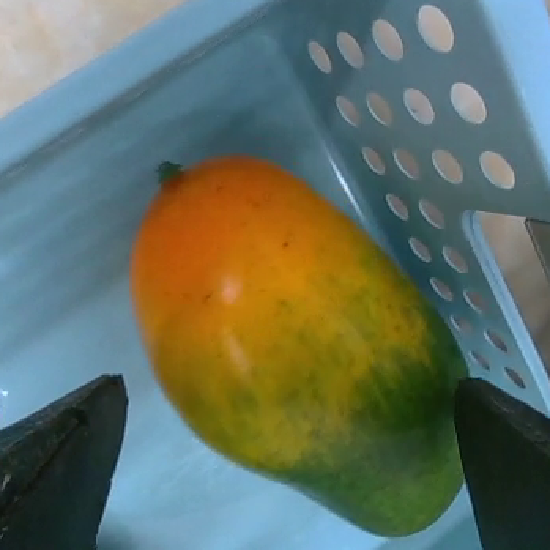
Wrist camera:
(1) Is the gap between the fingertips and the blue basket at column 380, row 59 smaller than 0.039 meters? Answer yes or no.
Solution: No
